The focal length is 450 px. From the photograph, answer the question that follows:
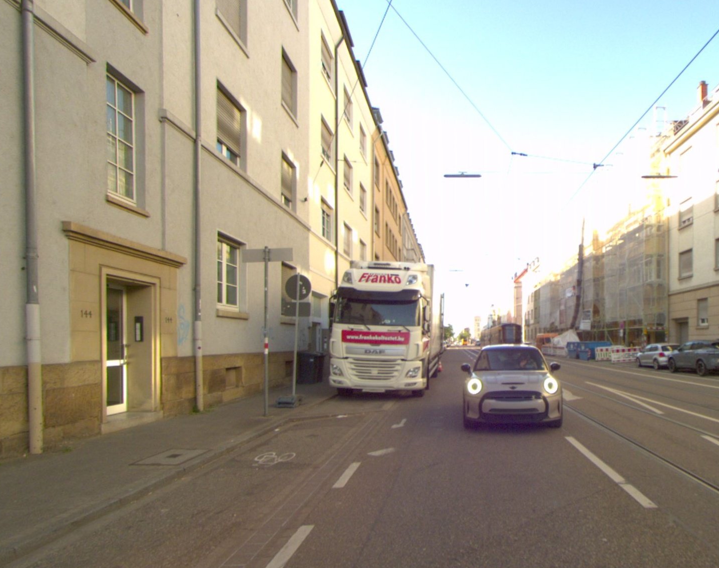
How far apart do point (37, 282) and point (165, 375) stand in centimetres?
278

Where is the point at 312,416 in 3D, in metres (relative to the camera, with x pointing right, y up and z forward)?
(-0.92, -2.87, 10.08)

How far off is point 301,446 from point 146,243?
4.46 metres

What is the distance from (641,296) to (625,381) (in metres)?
15.4

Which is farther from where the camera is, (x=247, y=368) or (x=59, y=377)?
(x=247, y=368)

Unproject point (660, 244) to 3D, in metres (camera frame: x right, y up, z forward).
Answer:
(20.65, 2.98, 27.93)

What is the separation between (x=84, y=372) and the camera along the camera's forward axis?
24.6ft

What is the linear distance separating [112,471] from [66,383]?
1.63 metres

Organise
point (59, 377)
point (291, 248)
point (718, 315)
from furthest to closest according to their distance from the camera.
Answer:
point (718, 315) → point (291, 248) → point (59, 377)

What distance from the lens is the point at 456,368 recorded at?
1025 inches

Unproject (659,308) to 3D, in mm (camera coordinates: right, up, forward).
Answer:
(21296, -1505, 28399)

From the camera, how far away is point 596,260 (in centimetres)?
3828

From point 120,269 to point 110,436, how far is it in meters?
2.59

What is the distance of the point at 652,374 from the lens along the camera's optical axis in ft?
60.2

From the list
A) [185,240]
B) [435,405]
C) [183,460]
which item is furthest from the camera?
[435,405]

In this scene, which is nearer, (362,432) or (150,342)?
(362,432)

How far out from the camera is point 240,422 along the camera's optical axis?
30.7 feet

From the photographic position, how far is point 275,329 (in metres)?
14.2

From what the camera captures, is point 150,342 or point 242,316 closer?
point 150,342

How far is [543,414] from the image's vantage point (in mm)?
6516

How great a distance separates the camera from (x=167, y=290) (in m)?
9.49

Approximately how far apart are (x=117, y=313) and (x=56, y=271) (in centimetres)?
184

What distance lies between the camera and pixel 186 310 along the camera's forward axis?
10047 mm
